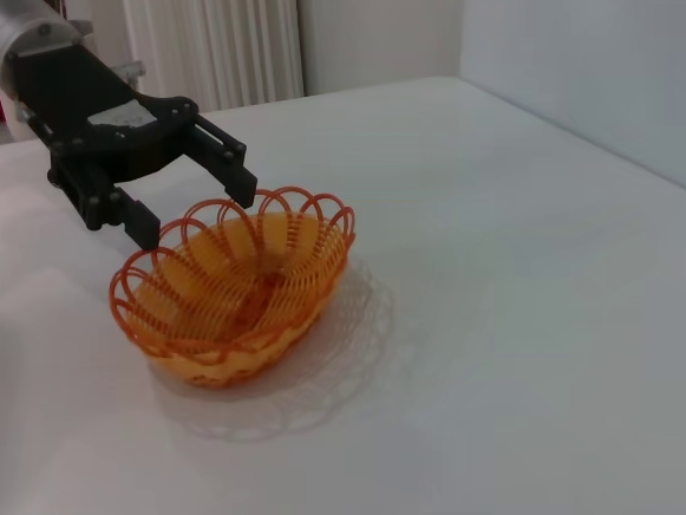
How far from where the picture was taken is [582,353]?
0.389 m

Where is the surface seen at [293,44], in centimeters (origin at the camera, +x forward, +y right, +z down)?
(184.8, -12.7, -54.8)

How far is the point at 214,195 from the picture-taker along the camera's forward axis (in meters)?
0.596

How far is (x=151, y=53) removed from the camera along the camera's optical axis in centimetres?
178.0

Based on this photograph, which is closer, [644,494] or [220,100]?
[644,494]

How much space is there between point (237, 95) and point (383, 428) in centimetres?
161.2

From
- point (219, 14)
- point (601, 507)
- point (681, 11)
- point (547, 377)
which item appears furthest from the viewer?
point (219, 14)

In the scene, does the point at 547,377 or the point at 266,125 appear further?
the point at 266,125

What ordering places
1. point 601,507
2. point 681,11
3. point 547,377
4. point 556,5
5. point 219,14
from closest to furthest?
point 601,507 < point 547,377 < point 681,11 < point 556,5 < point 219,14

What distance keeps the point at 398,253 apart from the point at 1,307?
0.260 meters

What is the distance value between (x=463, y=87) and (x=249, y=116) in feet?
0.816

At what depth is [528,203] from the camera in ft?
1.816

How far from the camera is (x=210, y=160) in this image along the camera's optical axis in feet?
1.347

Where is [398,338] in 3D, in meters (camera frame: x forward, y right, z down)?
(0.410, 0.032, 0.047)

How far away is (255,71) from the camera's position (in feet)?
6.017

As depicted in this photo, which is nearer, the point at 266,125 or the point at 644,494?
the point at 644,494

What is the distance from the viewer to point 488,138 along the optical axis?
26.78 inches

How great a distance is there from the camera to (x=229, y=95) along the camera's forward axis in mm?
1843

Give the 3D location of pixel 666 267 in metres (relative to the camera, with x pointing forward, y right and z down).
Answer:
(0.462, 0.208, 0.006)

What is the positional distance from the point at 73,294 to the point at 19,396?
9.9 cm

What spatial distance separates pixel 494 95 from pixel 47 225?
483mm

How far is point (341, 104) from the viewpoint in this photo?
2.600 ft

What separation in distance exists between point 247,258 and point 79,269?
12.3cm
